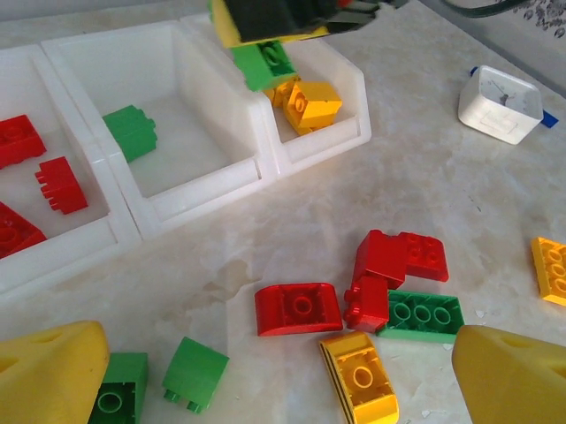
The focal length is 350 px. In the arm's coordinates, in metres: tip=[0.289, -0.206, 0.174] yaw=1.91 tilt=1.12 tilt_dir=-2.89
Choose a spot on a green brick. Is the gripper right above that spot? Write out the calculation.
Green brick: at (423, 317)
Spot straight below the gripper: (232, 419)
Offset right in the picture ≈ 0.138 m
Offset up in the picture ≈ 0.070 m
Picture right, in the arm's axes = (cos(yaw), sin(yaw)) = (cos(1.91), sin(1.91)) = (-0.333, 0.943)
Picture up, in the arm's axes = (-sin(yaw), cos(yaw)) = (-0.943, -0.333)
Move = offset right × picture right + offset up × picture up = 0.138 × (-0.333, 0.943) + 0.070 × (-0.943, -0.333) = (-0.112, 0.107) m
Target = tip + move = (0.289, -0.206) + (-0.112, 0.107) = (0.177, -0.099) m
Distance to move = √((-0.112)² + 0.107²) = 0.155 m
Lined up (within 0.02 m)? 0.155 ≥ 0.02, so no
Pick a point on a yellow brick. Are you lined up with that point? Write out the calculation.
Yellow brick: at (549, 253)
Spot straight below the gripper: (232, 419)
Offset right in the picture ≈ 0.284 m
Offset up in the picture ≈ 0.141 m
Picture right, in the arm's axes = (cos(yaw), sin(yaw)) = (cos(1.91), sin(1.91)) = (-0.333, 0.943)
Picture up, in the arm's axes = (-sin(yaw), cos(yaw)) = (-0.943, -0.333)
Move = offset right × picture right + offset up × picture up = 0.284 × (-0.333, 0.943) + 0.141 × (-0.943, -0.333) = (-0.228, 0.221) m
Target = tip + move = (0.289, -0.206) + (-0.228, 0.221) = (0.061, 0.015) m
Distance to move = √((-0.228)² + 0.221²) = 0.318 m
Lined up (within 0.02 m)? 0.318 ≥ 0.02, so no
